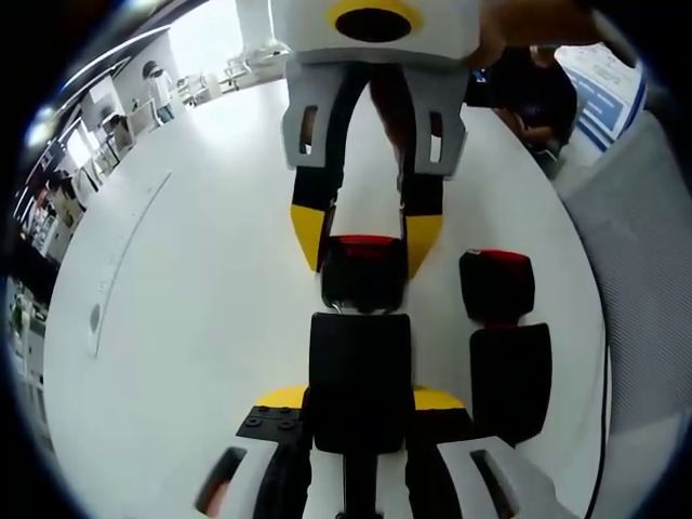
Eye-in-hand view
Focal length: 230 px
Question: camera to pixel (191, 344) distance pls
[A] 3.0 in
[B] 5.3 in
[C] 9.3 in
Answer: [B] 5.3 in

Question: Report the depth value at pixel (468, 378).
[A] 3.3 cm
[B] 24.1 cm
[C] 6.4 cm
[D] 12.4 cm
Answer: [D] 12.4 cm

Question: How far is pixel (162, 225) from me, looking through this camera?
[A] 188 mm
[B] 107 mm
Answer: [A] 188 mm

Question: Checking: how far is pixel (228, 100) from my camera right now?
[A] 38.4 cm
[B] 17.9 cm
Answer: [A] 38.4 cm

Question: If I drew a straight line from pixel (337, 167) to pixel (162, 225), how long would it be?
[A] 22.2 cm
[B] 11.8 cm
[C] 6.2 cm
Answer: [A] 22.2 cm

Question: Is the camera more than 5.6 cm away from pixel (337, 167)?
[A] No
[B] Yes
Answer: [B] Yes

